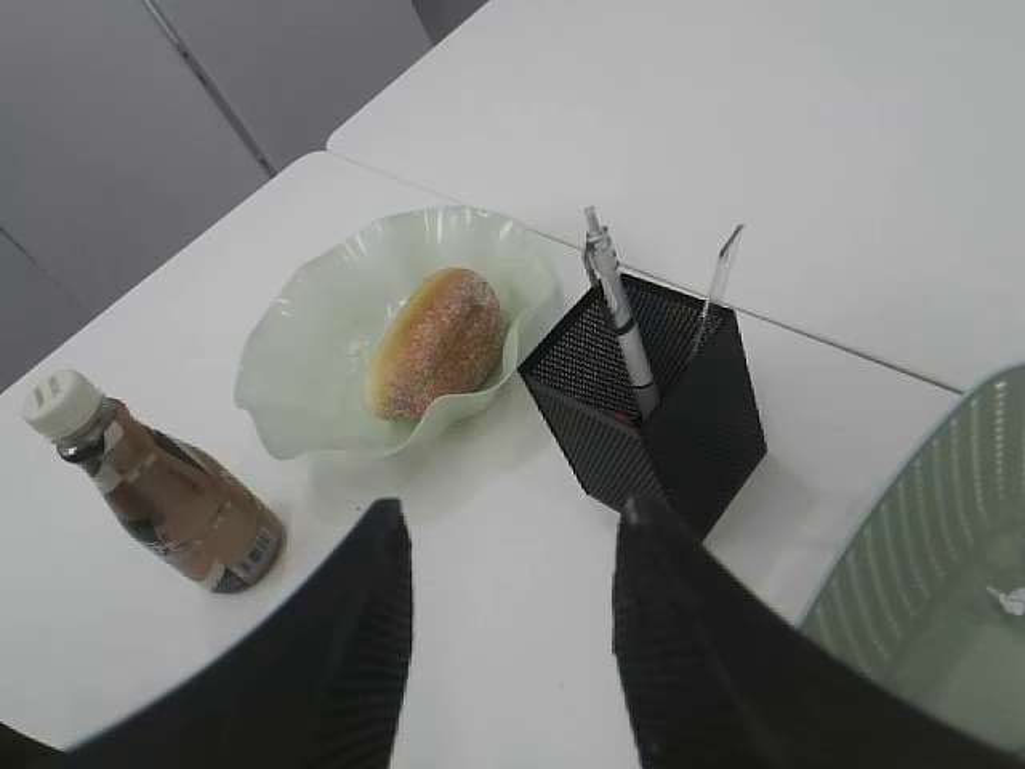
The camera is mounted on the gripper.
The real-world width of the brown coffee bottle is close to 5.0cm.
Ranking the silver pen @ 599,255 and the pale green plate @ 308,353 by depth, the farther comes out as the pale green plate.
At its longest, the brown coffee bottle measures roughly 16.4cm.
